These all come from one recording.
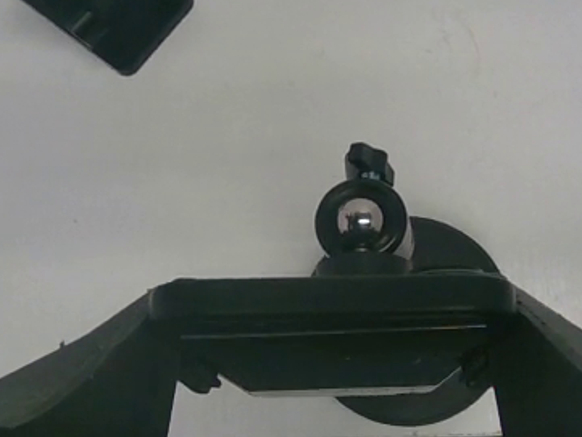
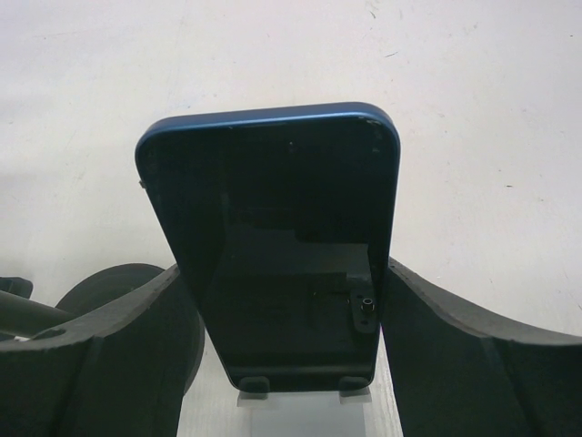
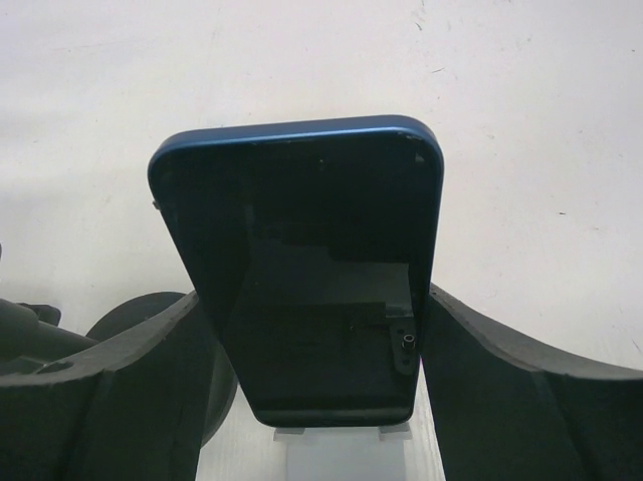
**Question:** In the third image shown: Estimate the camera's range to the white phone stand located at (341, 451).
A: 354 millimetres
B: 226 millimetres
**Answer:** B

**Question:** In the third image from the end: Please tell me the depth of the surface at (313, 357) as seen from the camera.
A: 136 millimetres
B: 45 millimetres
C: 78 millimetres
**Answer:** A

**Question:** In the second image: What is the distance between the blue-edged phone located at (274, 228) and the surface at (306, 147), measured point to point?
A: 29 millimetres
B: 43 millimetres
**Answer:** A

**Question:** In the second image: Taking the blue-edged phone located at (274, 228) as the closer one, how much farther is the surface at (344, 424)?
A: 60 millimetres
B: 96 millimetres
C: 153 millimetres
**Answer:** B

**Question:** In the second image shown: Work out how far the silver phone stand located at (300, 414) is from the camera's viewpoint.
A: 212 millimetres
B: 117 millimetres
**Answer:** A

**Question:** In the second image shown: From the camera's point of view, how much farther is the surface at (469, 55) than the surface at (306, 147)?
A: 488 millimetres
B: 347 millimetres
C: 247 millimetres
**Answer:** C

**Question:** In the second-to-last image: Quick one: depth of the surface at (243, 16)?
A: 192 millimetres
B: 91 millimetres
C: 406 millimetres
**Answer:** C

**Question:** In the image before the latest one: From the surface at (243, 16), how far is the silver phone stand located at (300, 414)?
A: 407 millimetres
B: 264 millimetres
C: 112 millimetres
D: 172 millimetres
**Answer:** A

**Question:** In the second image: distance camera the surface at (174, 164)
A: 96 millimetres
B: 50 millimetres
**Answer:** A

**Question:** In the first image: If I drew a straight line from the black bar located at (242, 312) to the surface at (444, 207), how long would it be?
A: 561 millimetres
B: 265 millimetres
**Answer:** B

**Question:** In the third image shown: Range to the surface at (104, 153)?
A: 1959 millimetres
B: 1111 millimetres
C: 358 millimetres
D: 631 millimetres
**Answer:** C

